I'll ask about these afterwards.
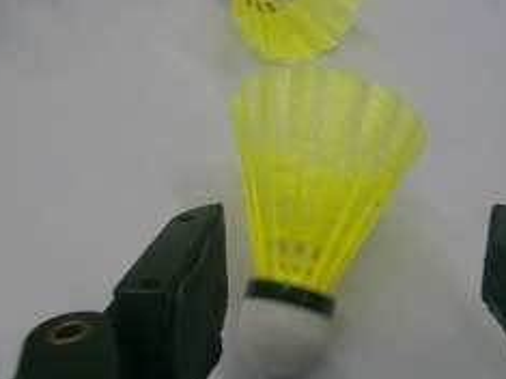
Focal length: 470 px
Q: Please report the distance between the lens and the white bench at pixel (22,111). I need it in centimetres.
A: 20.2 cm
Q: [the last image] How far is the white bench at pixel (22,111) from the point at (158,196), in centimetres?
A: 7.2 cm
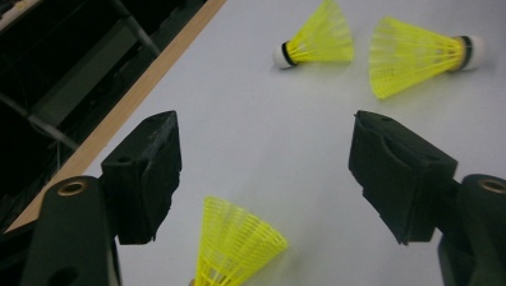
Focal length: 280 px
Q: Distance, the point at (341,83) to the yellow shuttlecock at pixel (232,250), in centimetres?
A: 18.9 cm
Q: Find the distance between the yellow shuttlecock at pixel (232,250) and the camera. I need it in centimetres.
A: 18.0 cm
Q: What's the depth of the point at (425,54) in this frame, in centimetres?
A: 21.7 cm
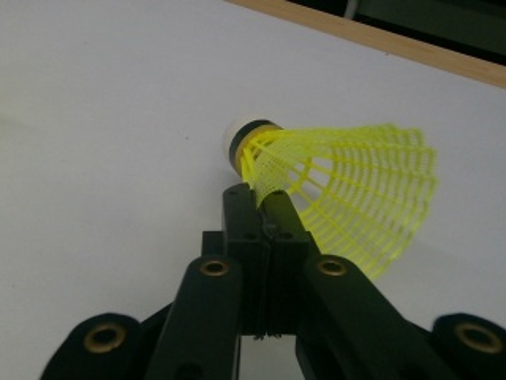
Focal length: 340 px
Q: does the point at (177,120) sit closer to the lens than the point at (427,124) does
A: yep
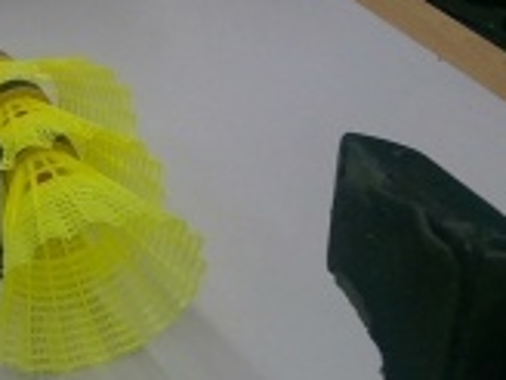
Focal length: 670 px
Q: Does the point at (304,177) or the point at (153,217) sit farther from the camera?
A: the point at (304,177)
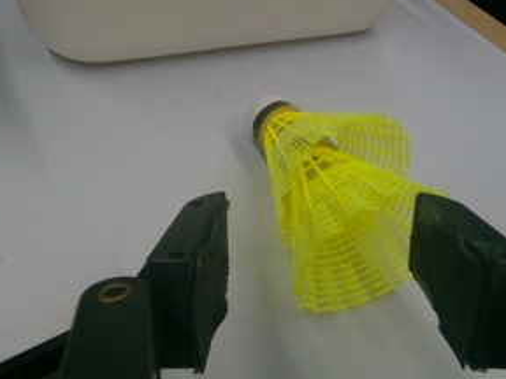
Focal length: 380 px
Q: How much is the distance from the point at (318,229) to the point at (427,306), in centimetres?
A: 8.3 cm
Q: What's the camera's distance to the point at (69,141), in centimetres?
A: 18.9 cm
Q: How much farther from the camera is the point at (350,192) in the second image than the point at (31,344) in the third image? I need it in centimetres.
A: 9.9 cm
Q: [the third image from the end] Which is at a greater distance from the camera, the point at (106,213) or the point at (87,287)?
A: the point at (106,213)
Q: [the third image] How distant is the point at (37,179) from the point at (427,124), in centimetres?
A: 22.9 cm
